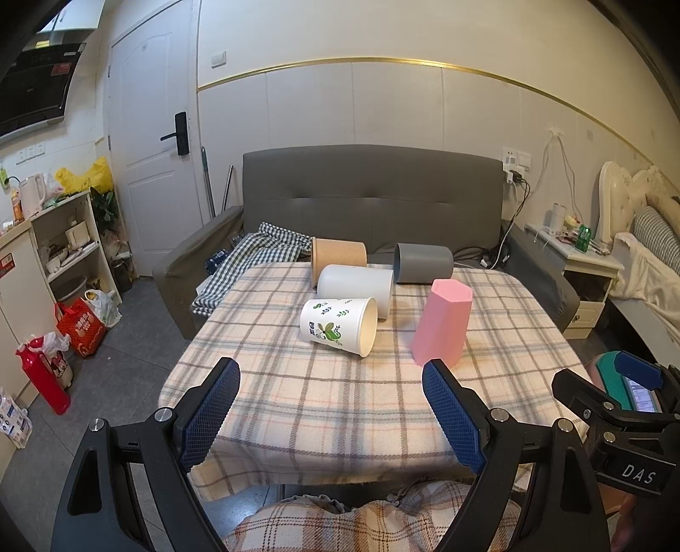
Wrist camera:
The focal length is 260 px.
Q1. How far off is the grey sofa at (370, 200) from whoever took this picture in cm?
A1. Approx. 101.3 centimetres.

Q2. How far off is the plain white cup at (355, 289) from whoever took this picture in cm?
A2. Approx. 34.8 centimetres.

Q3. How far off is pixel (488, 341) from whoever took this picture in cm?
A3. Approx. 32.0 centimetres.

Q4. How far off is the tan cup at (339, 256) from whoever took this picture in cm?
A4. Approx. 41.3 centimetres.

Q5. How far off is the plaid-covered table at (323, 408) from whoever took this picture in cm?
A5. Approx. 25.1 centimetres.

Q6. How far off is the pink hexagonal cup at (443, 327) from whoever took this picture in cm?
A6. Approx. 26.1 centimetres.

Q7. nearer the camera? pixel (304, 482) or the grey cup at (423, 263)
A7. Pixel (304, 482).

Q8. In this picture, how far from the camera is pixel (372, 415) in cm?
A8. Approx. 24.0 centimetres.

